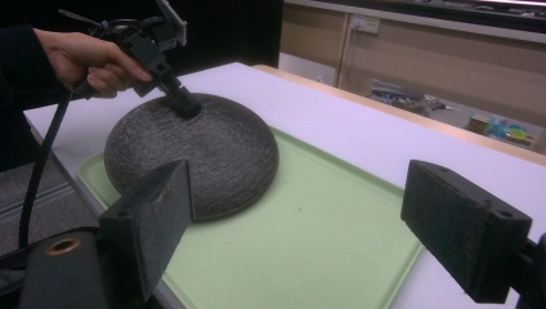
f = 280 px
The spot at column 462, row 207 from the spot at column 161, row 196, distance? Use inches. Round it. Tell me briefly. It comes to 3 inches.
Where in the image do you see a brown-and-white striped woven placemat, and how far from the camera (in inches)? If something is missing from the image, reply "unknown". unknown
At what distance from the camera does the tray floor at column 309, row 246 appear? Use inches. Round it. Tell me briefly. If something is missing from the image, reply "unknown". I'd estimate 11 inches.
